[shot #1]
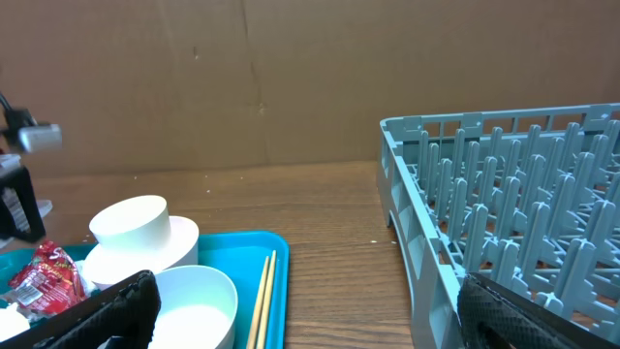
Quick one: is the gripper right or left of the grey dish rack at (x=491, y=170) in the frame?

Left.

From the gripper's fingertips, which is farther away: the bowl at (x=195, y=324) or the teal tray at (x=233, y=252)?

The teal tray.

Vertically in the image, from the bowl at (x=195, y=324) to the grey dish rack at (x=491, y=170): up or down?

Up.

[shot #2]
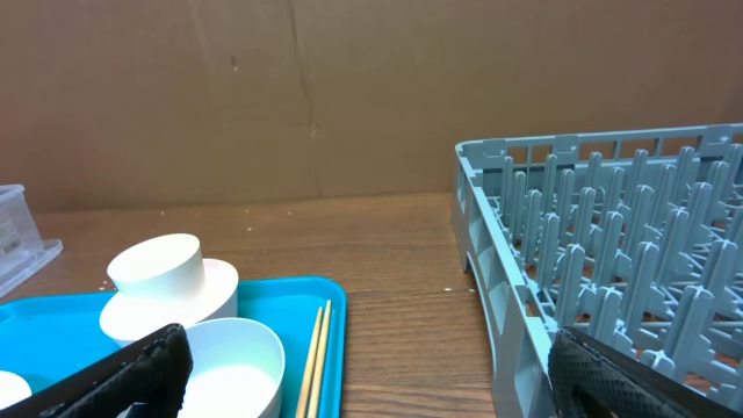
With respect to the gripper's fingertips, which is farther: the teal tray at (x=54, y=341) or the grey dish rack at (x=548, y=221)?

The teal tray.

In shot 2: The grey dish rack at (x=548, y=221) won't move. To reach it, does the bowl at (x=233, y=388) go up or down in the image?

Up.

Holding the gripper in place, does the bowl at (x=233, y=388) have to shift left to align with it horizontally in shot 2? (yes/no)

No.

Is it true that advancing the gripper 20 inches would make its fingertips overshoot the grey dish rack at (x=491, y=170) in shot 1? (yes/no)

Yes.

